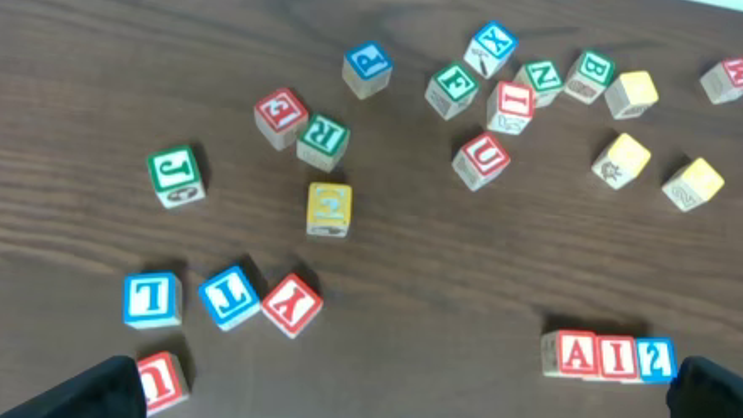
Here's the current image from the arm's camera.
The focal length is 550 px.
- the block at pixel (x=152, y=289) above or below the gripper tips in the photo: above
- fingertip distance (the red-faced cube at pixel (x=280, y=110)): 34.1 centimetres
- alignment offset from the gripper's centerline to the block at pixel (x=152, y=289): left by 16.0 centimetres, down by 13.6 centimetres
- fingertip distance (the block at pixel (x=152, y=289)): 30.1 centimetres
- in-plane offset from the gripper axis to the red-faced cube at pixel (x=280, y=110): left by 9.1 centimetres, down by 5.1 centimetres
